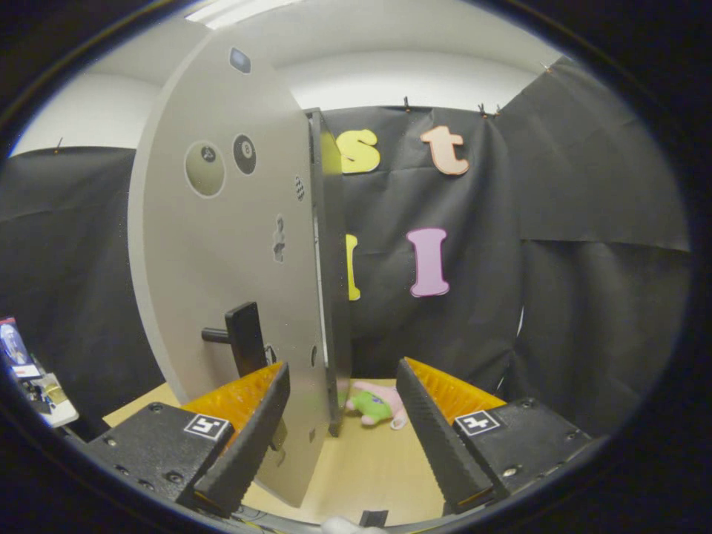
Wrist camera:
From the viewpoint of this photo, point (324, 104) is thirty-eight inches away.
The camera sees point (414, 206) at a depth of thirty-nine inches.
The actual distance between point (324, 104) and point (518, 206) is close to forty-three inches.
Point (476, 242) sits thirty-eight inches from the camera.
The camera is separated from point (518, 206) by thirty-five inches.
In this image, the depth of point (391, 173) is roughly thirty-eight inches.
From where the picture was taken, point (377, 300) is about forty-two inches away.
